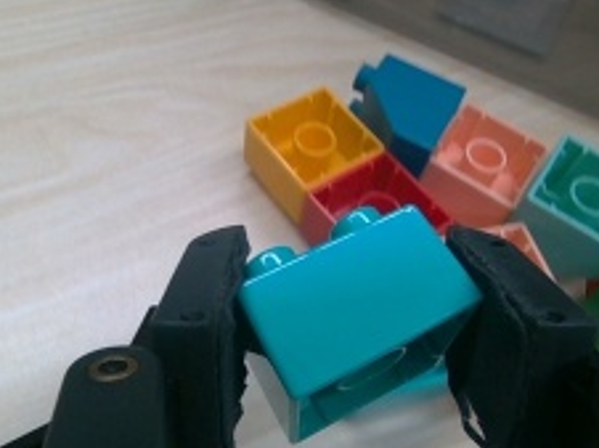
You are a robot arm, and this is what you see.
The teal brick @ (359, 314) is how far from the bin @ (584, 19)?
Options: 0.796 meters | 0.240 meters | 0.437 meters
0.240 meters
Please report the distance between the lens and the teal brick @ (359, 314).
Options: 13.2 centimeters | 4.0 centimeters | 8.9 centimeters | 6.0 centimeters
8.9 centimeters
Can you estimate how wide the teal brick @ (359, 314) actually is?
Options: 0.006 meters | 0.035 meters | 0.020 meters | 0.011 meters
0.035 meters
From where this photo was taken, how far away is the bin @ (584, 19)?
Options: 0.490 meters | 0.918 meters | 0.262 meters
0.262 meters
